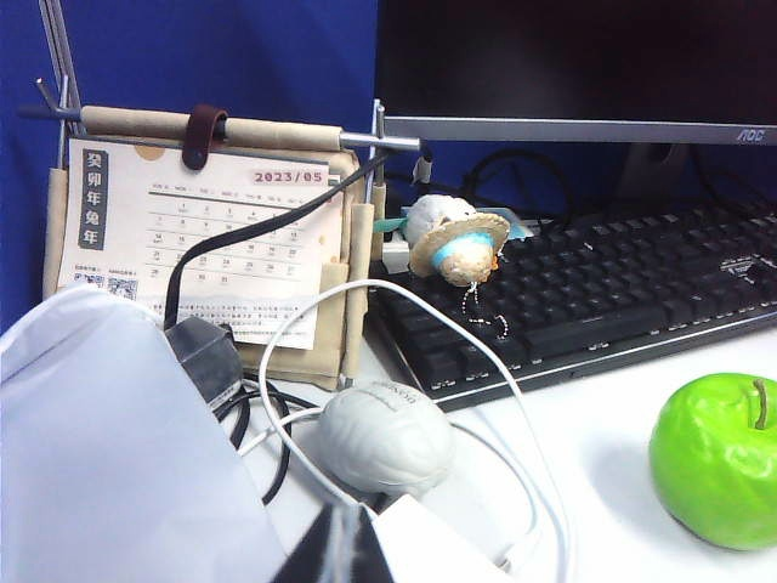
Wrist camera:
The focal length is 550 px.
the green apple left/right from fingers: Right 5.9 in.
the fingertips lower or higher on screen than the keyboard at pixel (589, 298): Lower.
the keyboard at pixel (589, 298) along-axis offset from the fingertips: 11.3 in.
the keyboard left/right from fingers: Right 5.7 in.
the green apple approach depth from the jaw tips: 4.8 in.
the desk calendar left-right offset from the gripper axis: Left 6.0 in.
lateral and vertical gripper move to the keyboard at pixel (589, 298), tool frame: Right 5.7 in, down 4.7 in.
